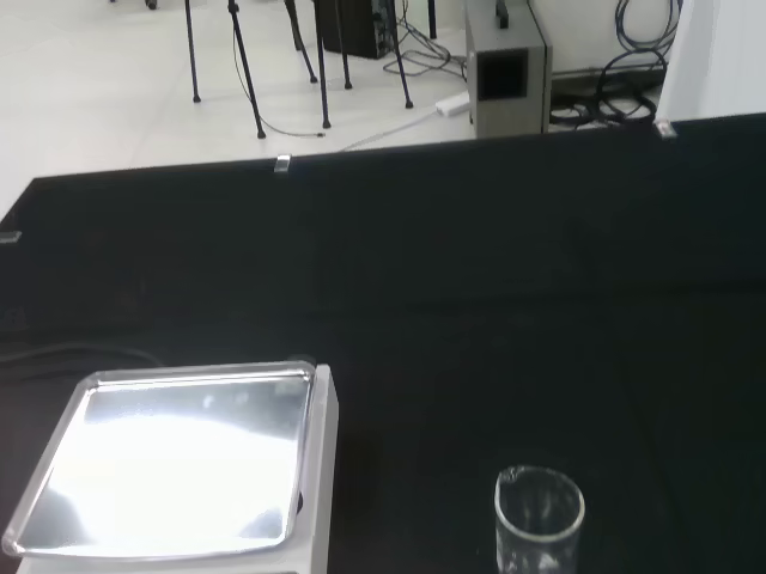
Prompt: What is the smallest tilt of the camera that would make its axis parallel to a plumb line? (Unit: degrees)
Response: 52 deg

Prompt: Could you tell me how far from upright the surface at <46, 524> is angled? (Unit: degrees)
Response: 88 deg

